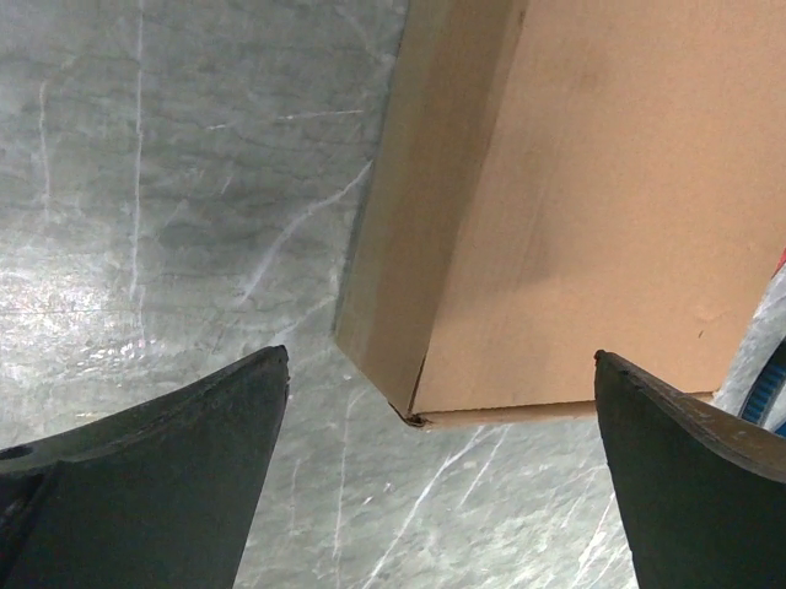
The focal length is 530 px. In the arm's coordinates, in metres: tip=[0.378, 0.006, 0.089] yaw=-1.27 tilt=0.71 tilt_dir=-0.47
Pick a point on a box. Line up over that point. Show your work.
Box: pixel (612, 131)
Going straight down, the gripper lands at: (397, 322)
Offset right in the image ≈ 0.067 m
Offset up in the image ≈ 0.059 m
Image right, in the arm's axes = (cos(yaw), sin(yaw)) = (cos(-1.27), sin(-1.27)) = (0.296, -0.955)
Image up, in the arm's axes = (-sin(yaw), cos(yaw)) = (0.955, 0.296)
Move = offset right × image right + offset up × image up = 0.067 × (0.296, -0.955) + 0.059 × (0.955, 0.296) = (0.076, -0.047) m
Goal = tip + move = (0.378, 0.006) + (0.076, -0.047) = (0.454, -0.041) m
Distance to move = √(0.076² + (-0.047)²) = 0.089 m
Lined up already (within 0.02 m)? 0.089 ≥ 0.02, so no
